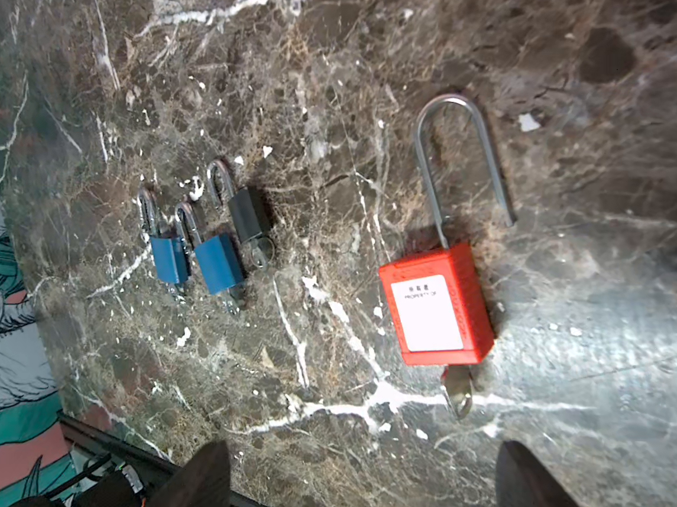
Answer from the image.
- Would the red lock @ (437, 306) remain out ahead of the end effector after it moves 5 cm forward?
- Yes
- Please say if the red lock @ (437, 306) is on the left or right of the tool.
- Right
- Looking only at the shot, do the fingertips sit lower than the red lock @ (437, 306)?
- Yes
